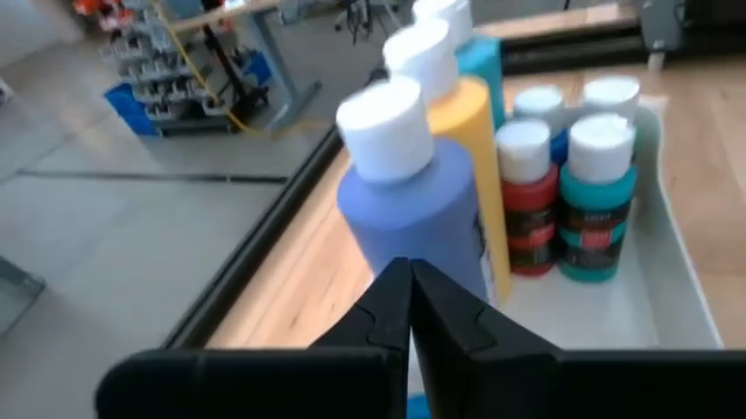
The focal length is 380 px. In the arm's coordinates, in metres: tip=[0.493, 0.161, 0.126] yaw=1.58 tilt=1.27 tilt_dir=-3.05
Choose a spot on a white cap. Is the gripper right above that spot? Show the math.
White cap: pixel (381, 114)
Going straight down, the gripper lands: below the image
Offset right in the image ≈ 0.002 m
Offset up in the image ≈ 0.030 m
Image right, in the arm's axes = (cos(yaw), sin(yaw)) = (cos(1.58), sin(1.58)) = (-0.009, 1.000)
Image up, in the arm's axes = (-sin(yaw), cos(yaw)) = (-1.000, -0.009)
Move = offset right * image right + offset up * image up = 0.002 * (-0.009, 1.000) + 0.030 * (-1.000, -0.009) = (-0.030, 0.002) m
New position = tip + move = (0.493, 0.161) + (-0.030, 0.002) = (0.463, 0.163) m
Length of the move = sqrt((-0.030)^2 + 0.002^2) = 0.030 m
Lined up (within 0.02 m)? 0.030 >= 0.02, so no
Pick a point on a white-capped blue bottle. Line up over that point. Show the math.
White-capped blue bottle: pixel (408, 203)
Going straight down, the gripper lands: below the image
Offset right in the image ≈ 0.003 m
Offset up in the image ≈ 0.021 m
Image right, in the arm's axes = (cos(yaw), sin(yaw)) = (cos(1.58), sin(1.58)) = (-0.009, 1.000)
Image up, in the arm's axes = (-sin(yaw), cos(yaw)) = (-1.000, -0.009)
Move = offset right * image right + offset up * image up = 0.003 * (-0.009, 1.000) + 0.021 * (-1.000, -0.009) = (-0.021, 0.003) m
New position = tip + move = (0.493, 0.161) + (-0.021, 0.003) = (0.472, 0.164) m
Length of the move = sqrt((-0.021)^2 + 0.003^2) = 0.021 m
Lined up already (within 0.02 m)? 0.021 >= 0.02, so no
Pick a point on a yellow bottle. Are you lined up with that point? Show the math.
Yellow bottle: pixel (417, 48)
Going straight down, the gripper lands: below the image
Offset right in the image ≈ 0.018 m
Offset up in the image ≈ 0.080 m
Image right, in the arm's axes = (cos(yaw), sin(yaw)) = (cos(1.58), sin(1.58)) = (-0.009, 1.000)
Image up, in the arm's axes = (-sin(yaw), cos(yaw)) = (-1.000, -0.009)
Move = offset right * image right + offset up * image up = 0.018 * (-0.009, 1.000) + 0.080 * (-1.000, -0.009) = (-0.080, 0.017) m
New position = tip + move = (0.493, 0.161) + (-0.080, 0.017) = (0.413, 0.178) m
Length of the move = sqrt((-0.080)^2 + 0.017^2) = 0.082 m
Lined up (within 0.02 m)? 0.082 >= 0.02, so no
